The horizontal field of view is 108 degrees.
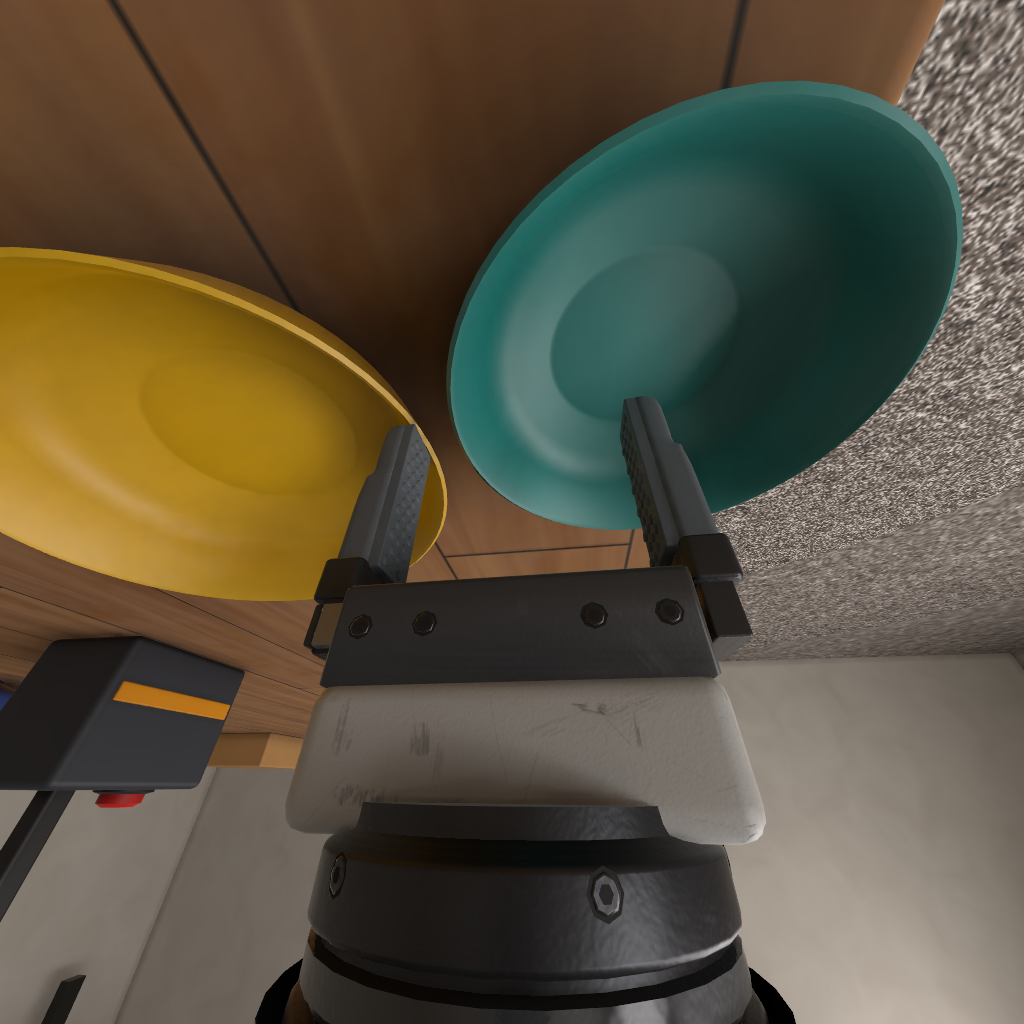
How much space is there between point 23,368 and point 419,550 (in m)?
0.152

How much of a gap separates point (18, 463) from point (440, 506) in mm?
158

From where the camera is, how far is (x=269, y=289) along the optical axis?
0.131 meters

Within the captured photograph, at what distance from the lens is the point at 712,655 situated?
2.31 inches

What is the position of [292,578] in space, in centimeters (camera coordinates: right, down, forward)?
(-12.6, 3.8, 21.0)

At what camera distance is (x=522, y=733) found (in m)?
0.055

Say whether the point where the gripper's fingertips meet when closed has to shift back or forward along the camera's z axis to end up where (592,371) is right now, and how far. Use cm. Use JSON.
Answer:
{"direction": "forward", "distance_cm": 2.1}

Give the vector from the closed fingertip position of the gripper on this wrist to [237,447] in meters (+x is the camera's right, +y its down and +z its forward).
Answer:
(-0.132, -0.002, 0.046)

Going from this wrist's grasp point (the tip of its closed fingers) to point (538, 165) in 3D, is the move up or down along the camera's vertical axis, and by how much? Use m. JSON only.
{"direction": "up", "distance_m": 0.070}

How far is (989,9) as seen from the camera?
0.551 meters

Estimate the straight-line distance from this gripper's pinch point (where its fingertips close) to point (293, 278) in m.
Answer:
0.095

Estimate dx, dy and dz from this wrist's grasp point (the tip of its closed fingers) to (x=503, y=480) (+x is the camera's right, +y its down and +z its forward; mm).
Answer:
(-6, 15, 27)

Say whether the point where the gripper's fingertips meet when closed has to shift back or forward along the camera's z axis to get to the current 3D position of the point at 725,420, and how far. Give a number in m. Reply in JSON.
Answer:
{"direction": "forward", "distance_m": 0.032}

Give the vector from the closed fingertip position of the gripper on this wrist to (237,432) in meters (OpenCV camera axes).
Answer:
(-0.128, -0.008, 0.040)

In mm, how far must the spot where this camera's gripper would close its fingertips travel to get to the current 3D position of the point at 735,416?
98

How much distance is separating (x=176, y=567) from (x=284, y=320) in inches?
6.41

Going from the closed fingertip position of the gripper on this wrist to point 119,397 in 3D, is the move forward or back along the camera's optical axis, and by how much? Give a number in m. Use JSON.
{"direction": "forward", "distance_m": 0.018}

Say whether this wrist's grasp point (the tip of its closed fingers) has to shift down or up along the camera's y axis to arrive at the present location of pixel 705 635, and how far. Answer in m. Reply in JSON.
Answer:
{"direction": "down", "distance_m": 0.049}

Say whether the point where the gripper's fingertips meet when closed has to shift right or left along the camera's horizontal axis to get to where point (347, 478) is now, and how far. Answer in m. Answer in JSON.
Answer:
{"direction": "left", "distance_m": 0.091}

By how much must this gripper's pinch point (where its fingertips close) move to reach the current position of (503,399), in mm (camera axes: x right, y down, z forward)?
(-6, -17, 21)
